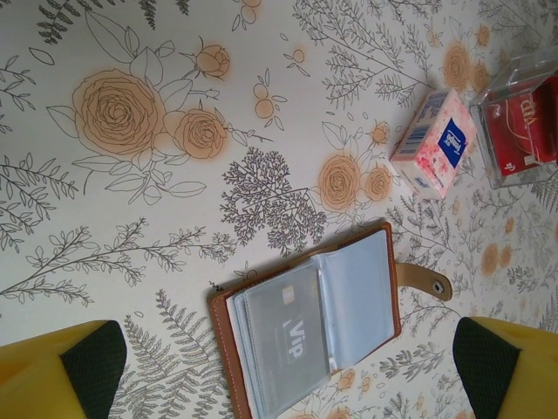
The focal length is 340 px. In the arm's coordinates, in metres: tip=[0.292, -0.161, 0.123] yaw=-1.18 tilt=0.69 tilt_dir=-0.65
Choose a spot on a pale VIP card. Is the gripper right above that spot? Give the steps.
Pale VIP card: at (282, 344)
Where the gripper would land: (170, 256)
Gap right in the picture ≈ 0.065 m
Gap up in the picture ≈ -0.067 m
Picture right, in the arm's axes = (cos(yaw), sin(yaw)) = (cos(-1.18), sin(-1.18)) = (0.381, -0.925)
Picture up, in the arm's axes = (-sin(yaw), cos(yaw)) = (0.925, 0.381)
Move = gap right × picture right + gap up × picture up = 0.065 × (0.381, -0.925) + (-0.067) × (0.925, 0.381) = (-0.037, -0.086) m
New position = tip + move = (0.292, -0.161) + (-0.037, -0.086) = (0.255, -0.247) m
Length of the move = √((-0.037)² + (-0.086)²) = 0.094 m
Lined up (within 0.02 m)? 0.094 ≥ 0.02, so no
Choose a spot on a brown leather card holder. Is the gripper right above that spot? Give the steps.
Brown leather card holder: at (308, 325)
Where the gripper would land: (170, 256)
Gap right in the picture ≈ 0.086 m
Gap up in the picture ≈ -0.059 m
Picture right, in the arm's axes = (cos(yaw), sin(yaw)) = (cos(-1.18), sin(-1.18)) = (0.381, -0.925)
Picture up, in the arm's axes = (-sin(yaw), cos(yaw)) = (0.925, 0.381)
Move = gap right × picture right + gap up × picture up = 0.086 × (0.381, -0.925) + (-0.059) × (0.925, 0.381) = (-0.022, -0.102) m
New position = tip + move = (0.292, -0.161) + (-0.022, -0.102) = (0.270, -0.263) m
Length of the move = √((-0.022)² + (-0.102)²) = 0.104 m
Lined up (within 0.02 m)? 0.104 ≥ 0.02, so no
